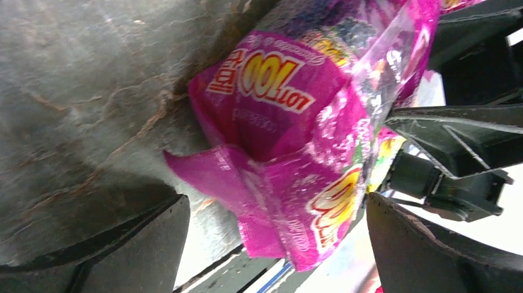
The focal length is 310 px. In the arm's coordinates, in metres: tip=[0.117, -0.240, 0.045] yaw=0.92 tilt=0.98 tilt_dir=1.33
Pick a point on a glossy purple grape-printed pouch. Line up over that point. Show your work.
Glossy purple grape-printed pouch: pixel (293, 102)
Where the gripper would land: (276, 200)
Gap right in the image ≈ -0.009 m, ignoring height (the point only appears right of the landing spot because of the viewpoint)
Gap up in the image ≈ 0.056 m
Image right, in the arm's axes = (cos(yaw), sin(yaw)) = (cos(0.92), sin(0.92)) = (0.606, 0.796)
Image up, in the arm's axes = (-sin(yaw), cos(yaw)) = (-0.796, 0.606)
Move = gap right × image right + gap up × image up = -0.009 × (0.606, 0.796) + 0.056 × (-0.796, 0.606) = (-0.050, 0.027) m
Goal = tip + move = (0.117, -0.240) + (-0.050, 0.027) = (0.067, -0.213) m
Length of the move = √((-0.050)² + 0.027²) = 0.057 m
Lined up before the move (within 0.02 m)? 0.057 ≥ 0.02, so no
